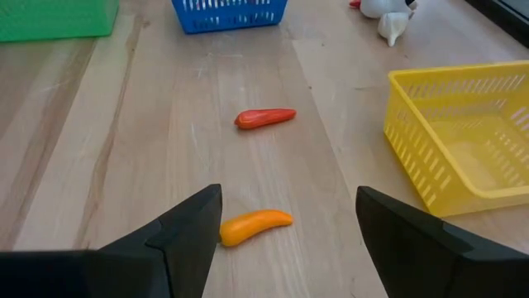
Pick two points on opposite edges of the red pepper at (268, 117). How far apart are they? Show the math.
True span ≈ 5.4 cm
Endpoints: (234, 120), (293, 116)
Span in pixels = √((293 - 234)² + (120 - 116)²) = 59 px
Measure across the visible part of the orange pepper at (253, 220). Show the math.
True span ≈ 1.4 cm
Endpoints: (250, 213), (258, 233)
Span in pixels = √((258 - 250)² + (233 - 213)²) = 22 px
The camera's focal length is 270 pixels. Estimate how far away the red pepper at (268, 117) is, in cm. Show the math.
Distance from the camera = focal length · true span / span in pixels = 270 · 5.4 / 59 = 24.7 cm
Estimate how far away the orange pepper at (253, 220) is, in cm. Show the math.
Distance from the camera = focal length · true span / span in pixels = 270 · 1.4 / 22 = 17.2 cm
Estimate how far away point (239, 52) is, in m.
0.315
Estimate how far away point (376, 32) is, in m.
0.353
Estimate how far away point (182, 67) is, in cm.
29.4
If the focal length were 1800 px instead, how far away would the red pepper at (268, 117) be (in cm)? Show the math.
Distance from the camera = focal length · true span / span in pixels = 1800 · 5.4 / 59 = 164.7 cm
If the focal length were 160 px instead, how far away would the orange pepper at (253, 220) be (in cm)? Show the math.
Distance from the camera = focal length · true span / span in pixels = 160 · 1.4 / 22 = 10.2 cm
